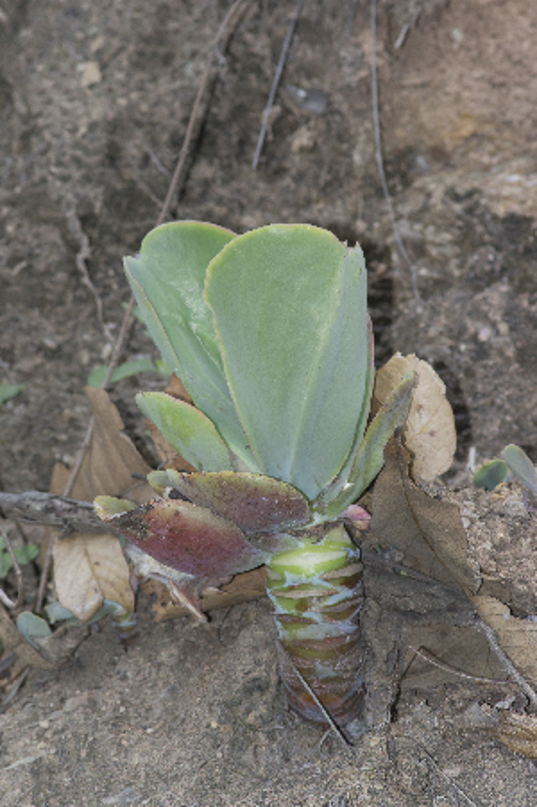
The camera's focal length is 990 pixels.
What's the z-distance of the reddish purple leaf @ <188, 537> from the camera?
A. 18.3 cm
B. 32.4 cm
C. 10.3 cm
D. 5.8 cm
B

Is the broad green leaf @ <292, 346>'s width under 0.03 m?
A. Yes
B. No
B

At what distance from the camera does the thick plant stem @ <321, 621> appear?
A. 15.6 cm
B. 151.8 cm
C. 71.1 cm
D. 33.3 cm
D

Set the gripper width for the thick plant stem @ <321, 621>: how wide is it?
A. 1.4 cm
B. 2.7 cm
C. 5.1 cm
B

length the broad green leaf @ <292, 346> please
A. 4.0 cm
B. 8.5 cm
B

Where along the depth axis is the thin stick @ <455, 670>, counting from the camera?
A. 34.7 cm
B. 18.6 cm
A

